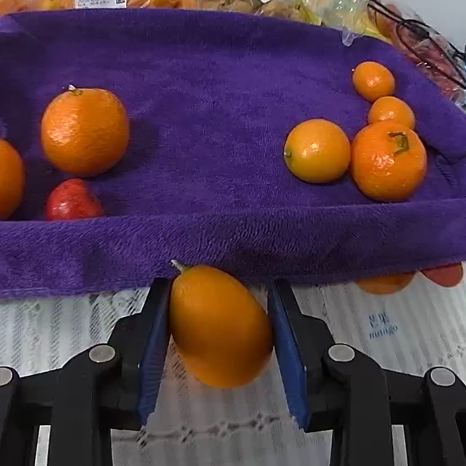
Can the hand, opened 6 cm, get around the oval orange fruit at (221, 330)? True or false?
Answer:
true
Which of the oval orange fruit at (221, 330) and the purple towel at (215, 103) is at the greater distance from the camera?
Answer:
purple towel
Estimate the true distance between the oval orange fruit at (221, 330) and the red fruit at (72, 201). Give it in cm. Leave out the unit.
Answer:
7.3
